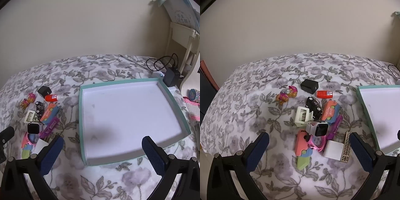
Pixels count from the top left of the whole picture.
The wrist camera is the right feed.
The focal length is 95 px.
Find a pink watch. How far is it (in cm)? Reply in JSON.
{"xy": [316, 141], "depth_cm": 23.6}
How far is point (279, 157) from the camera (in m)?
0.217
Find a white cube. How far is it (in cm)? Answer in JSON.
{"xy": [333, 150], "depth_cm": 19.4}
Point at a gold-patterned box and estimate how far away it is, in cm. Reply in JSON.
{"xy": [347, 147], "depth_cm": 19.5}
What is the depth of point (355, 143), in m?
0.089
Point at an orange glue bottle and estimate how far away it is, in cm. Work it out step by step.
Position in the image: (324, 93)
Opposite edges: (316, 94), (339, 94)
Size in the image = 339 - 316 = 23 px
True size: about 7.7 cm
Depth = focal length * true size / size in the image = 95 * 7.7 / 23 = 31.8 cm
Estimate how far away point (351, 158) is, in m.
0.195
